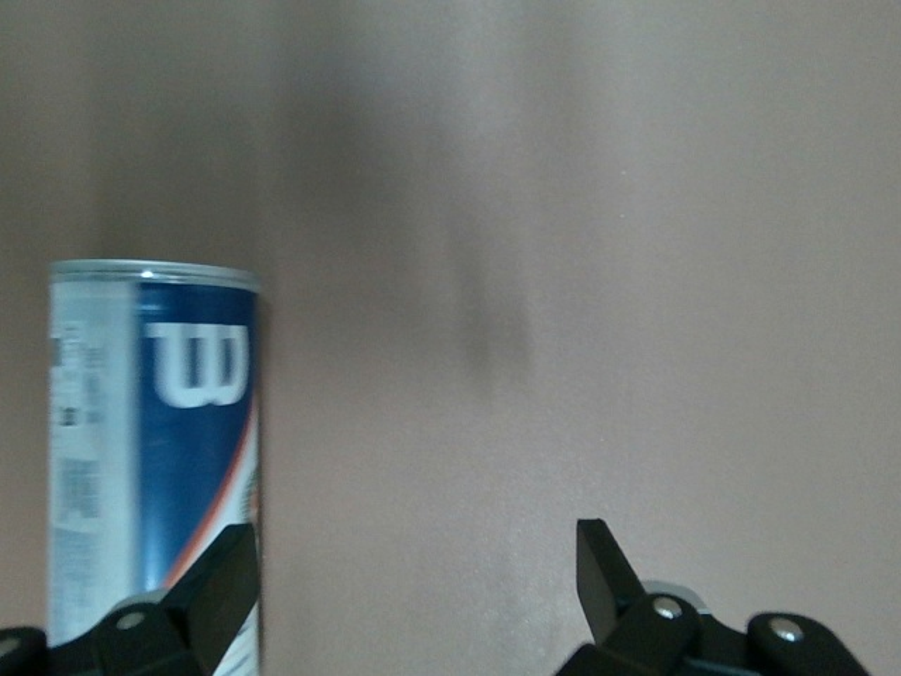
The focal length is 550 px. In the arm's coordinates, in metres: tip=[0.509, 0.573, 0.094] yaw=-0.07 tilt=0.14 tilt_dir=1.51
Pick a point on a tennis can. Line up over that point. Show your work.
Tennis can: pixel (155, 451)
Going straight down, the gripper lands at: (429, 471)
Gap right in the picture ≈ -0.100 m
Gap up in the picture ≈ 0.020 m
Picture right, in the arm's axes = (cos(yaw), sin(yaw)) = (cos(-0.07), sin(-0.07)) = (0.998, -0.070)
Picture up, in the arm's axes = (-sin(yaw), cos(yaw)) = (0.070, 0.998)
Move = gap right · picture right + gap up · picture up = -0.100 · (0.998, -0.070) + 0.020 · (0.070, 0.998) = (-0.098, 0.027) m
New position = tip + move = (0.509, 0.573) + (-0.098, 0.027) = (0.411, 0.600) m
Distance to move = √((-0.098)² + 0.027²) = 0.102 m
Lined up before moving (within 0.02 m)? 0.102 ≥ 0.02, so no
